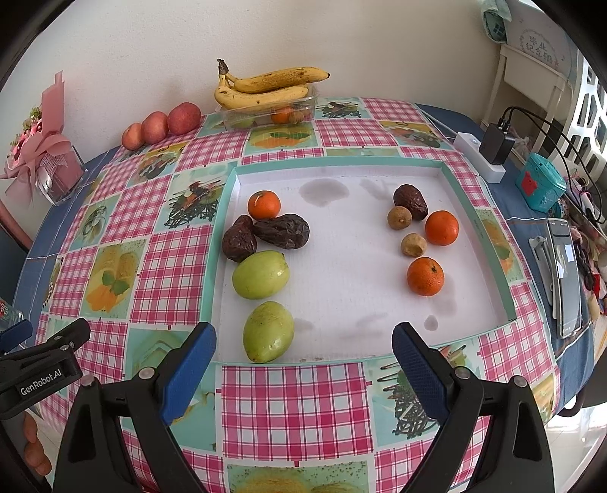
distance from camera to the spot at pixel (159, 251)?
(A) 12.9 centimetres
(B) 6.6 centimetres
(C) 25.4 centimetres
C

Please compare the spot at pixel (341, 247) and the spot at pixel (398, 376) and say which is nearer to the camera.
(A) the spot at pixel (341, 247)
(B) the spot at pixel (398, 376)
B

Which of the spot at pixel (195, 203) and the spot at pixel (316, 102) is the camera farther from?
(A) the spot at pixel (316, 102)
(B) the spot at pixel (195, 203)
A

